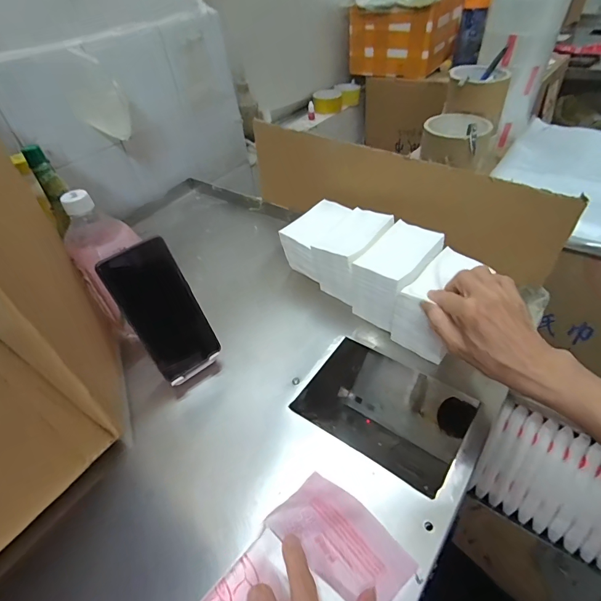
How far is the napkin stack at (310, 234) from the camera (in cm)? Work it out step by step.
Opposite edges: (325, 199), (292, 269)
Physical size ~ 11.9 cm
Size in pixels = sqrt((325 - 292)**2 + (269 - 199)**2) = 77 px
Focal length ~ 370 px
Depth = focal length * physical size / size in pixels = 370 * 11.9 / 77 = 57.2 cm
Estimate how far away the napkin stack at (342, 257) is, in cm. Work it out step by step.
Opposite edges: (369, 210), (326, 293)
Physical size ~ 13.3 cm
Size in pixels = sqrt((369 - 326)**2 + (293 - 210)**2) = 93 px
Depth = focal length * physical size / size in pixels = 370 * 13.3 / 93 = 52.9 cm
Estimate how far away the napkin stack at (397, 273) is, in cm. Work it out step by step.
Opposite edges: (418, 226), (360, 317)
Physical size ~ 14.1 cm
Size in pixels = sqrt((418 - 360)**2 + (317 - 226)**2) = 108 px
Depth = focal length * physical size / size in pixels = 370 * 14.1 / 108 = 48.3 cm
